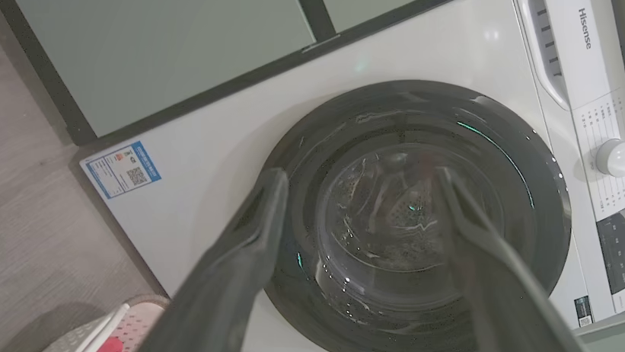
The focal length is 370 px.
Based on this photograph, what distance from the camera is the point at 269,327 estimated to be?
74.7 centimetres

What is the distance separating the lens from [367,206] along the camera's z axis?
624 millimetres

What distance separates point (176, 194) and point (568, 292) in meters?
0.67

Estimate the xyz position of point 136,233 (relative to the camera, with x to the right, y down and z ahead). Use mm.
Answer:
(-304, 98, 719)

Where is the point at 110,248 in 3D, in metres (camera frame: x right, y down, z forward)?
(-0.333, 0.118, 0.690)

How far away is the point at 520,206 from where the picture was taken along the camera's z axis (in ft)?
1.74

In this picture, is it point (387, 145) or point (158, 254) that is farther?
point (158, 254)

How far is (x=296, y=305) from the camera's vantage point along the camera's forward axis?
2.149ft

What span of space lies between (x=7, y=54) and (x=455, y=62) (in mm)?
684

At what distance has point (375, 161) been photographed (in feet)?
1.92

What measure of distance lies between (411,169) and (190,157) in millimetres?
348

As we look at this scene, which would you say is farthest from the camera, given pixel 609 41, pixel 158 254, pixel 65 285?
pixel 158 254

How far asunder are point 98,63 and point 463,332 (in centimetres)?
71.0

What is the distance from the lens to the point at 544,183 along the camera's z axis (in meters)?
0.49

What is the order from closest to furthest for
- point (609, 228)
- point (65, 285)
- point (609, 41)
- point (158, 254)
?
point (609, 41) → point (609, 228) → point (65, 285) → point (158, 254)

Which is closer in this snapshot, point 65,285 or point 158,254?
point 65,285

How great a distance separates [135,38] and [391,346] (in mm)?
627

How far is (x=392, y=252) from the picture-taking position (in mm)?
646

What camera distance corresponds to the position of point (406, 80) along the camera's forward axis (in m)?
0.47

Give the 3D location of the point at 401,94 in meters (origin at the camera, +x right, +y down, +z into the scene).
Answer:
(0.116, -0.106, 0.476)

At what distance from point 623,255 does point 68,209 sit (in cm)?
87.9

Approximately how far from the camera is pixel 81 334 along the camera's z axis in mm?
459

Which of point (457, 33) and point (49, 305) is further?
point (49, 305)
